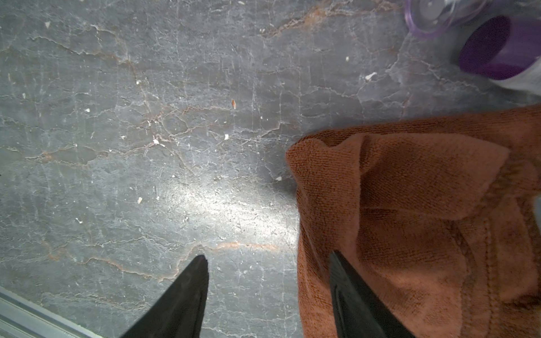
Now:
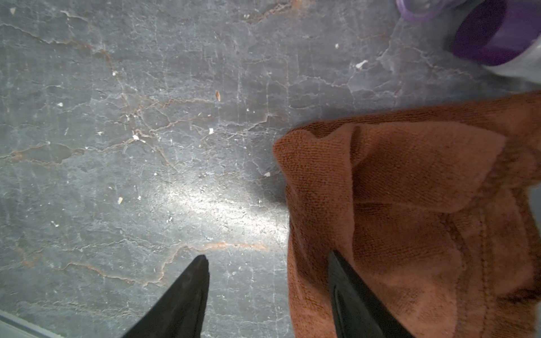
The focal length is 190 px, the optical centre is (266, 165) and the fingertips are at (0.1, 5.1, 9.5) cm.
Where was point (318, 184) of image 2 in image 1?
[327, 190]
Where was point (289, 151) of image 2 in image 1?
[301, 158]
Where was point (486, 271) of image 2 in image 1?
[490, 277]
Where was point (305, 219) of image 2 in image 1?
[312, 222]
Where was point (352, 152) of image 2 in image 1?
[361, 161]
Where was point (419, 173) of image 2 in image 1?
[426, 182]
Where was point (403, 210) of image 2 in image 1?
[409, 216]
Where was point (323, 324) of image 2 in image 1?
[331, 322]
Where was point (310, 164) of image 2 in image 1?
[321, 171]
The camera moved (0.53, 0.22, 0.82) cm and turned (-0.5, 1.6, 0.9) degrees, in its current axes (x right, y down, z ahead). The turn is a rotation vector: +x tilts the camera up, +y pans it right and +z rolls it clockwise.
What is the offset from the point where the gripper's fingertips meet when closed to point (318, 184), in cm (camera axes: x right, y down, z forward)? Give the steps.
Same point in image 1: (327, 190)
Lens distortion: small
Without the rotation = (327, 190) rotated by (0.5, -1.6, -0.9) degrees = (322, 187)
Shift in x = 322 − 318 = 4 px, too small to triangulate
Depth ≈ 9.9 cm
Right of the camera = (x − centre x) × depth / focal length = (318 − 266) × 9.9 / 190 = 2.7 cm
Down from the camera = (y − centre y) × depth / focal length = (184 − 165) × 9.9 / 190 = 1.0 cm
From the fingertips = (right, down, depth) − fingertips = (2.7, 1.0, 9.9) − (0.1, 5.1, 9.5) = (2.6, -4.1, 0.4) cm
If I closed now, would that point be between the fingertips? no
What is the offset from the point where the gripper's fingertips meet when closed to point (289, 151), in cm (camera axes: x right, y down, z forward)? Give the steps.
Same point in image 1: (301, 158)
Lens distortion: small
Without the rotation = (301, 158) rotated by (0.5, -1.6, -0.9) degrees = (295, 156)
Shift in x = 295 − 289 = 6 px, too small to triangulate
Depth ≈ 10.6 cm
Right of the camera = (x − centre x) × depth / focal length = (289 − 266) × 10.6 / 190 = 1.3 cm
Down from the camera = (y − centre y) × depth / focal length = (151 − 165) × 10.6 / 190 = -0.8 cm
From the fingertips = (right, down, depth) − fingertips = (1.3, -0.8, 10.6) − (0.1, 5.1, 9.5) = (1.2, -5.9, 1.1) cm
If I closed now, would that point be between the fingertips? no
